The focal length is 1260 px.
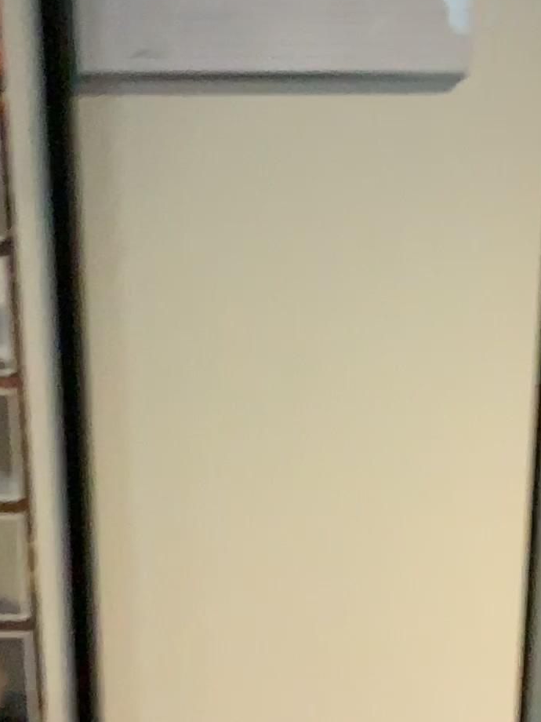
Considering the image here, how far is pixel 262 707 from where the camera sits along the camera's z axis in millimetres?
830

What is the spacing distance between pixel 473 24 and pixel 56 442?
1.12 ft

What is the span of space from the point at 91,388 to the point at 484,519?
0.83ft

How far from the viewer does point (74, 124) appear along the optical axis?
0.70 metres

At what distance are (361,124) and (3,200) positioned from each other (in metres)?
0.20

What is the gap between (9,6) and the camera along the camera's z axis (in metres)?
0.64

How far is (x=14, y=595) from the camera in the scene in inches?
30.6

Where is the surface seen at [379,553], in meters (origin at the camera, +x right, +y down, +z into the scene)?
(0.07, 0.12, 0.79)

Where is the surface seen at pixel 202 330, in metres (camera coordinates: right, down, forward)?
(-0.04, -0.02, 0.74)

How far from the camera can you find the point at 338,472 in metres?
0.77

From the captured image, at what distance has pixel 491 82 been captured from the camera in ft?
2.23

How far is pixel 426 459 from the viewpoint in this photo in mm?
765

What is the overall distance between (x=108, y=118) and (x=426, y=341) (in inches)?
8.8

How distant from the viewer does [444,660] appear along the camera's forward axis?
815 mm

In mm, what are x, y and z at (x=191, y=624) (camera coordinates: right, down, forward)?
(-50, 165, 809)

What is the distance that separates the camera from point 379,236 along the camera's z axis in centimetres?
71
